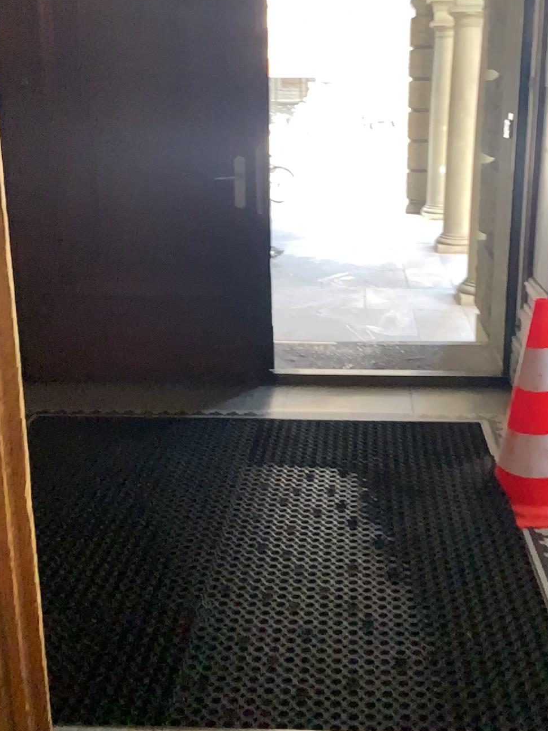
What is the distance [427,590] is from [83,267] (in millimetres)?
2524

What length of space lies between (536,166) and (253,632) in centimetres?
229

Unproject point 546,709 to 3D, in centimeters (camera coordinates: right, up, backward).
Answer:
(65, -82, -217)

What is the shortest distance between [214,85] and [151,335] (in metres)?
1.25

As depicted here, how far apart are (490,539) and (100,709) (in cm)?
135

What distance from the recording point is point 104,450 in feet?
12.2

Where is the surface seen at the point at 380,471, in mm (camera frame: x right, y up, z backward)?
(411, -408, -3502)

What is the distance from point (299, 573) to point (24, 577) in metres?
1.63

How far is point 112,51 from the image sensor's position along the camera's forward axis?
4124 millimetres

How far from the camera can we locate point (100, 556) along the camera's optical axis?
115 inches

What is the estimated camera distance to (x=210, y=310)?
14.5 feet

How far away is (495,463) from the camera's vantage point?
331 centimetres

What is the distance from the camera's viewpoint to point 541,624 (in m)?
2.50

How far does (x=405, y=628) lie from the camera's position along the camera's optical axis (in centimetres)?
251

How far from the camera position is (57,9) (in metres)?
4.10

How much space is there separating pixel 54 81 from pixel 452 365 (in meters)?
2.36

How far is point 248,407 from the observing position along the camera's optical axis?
4.18m

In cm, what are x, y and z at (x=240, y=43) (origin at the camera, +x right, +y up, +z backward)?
(-15, 145, -402)
